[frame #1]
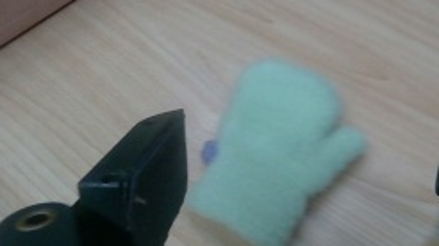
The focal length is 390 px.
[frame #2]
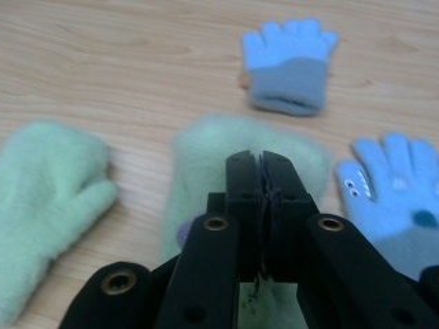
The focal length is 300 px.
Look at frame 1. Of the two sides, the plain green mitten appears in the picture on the right.
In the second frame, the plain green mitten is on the left.
